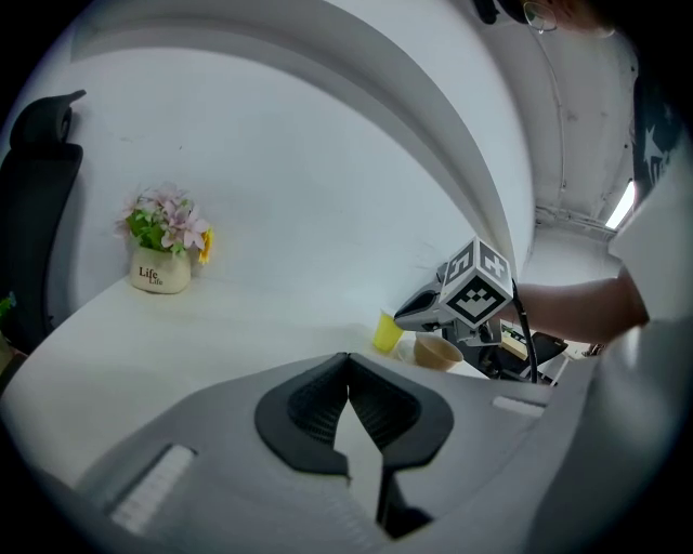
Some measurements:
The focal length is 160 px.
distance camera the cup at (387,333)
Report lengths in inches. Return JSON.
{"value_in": 12.3}
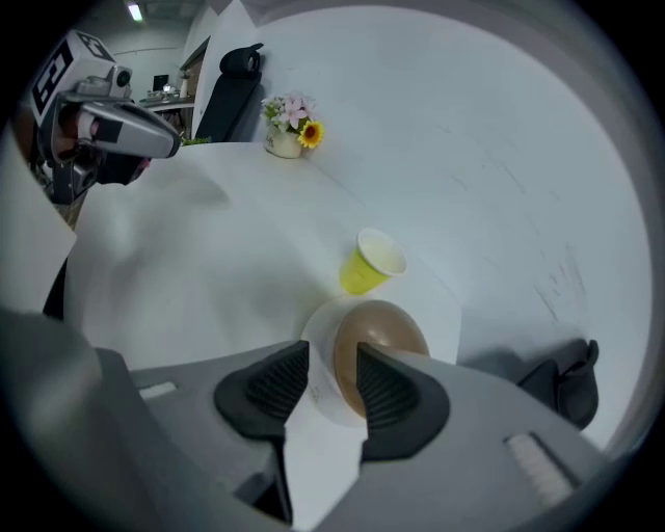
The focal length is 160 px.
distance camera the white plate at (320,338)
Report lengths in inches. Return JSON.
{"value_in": 6.3}
